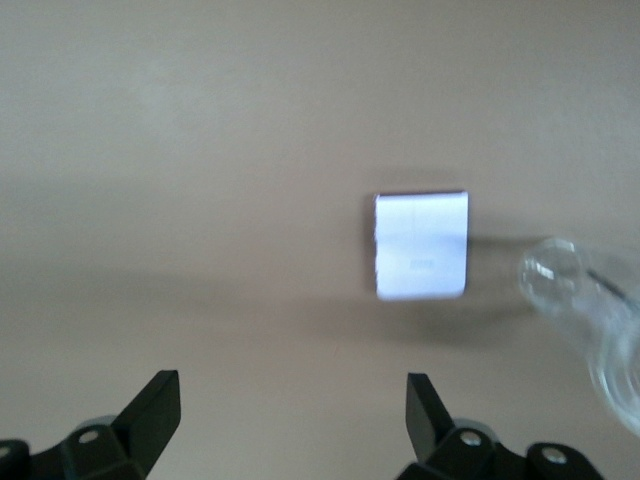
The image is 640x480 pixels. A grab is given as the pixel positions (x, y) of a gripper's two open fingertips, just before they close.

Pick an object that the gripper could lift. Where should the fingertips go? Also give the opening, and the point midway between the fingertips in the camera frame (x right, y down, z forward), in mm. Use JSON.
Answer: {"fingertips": [[365, 244], [474, 242]], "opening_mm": 90, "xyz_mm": [80, 2, 322]}

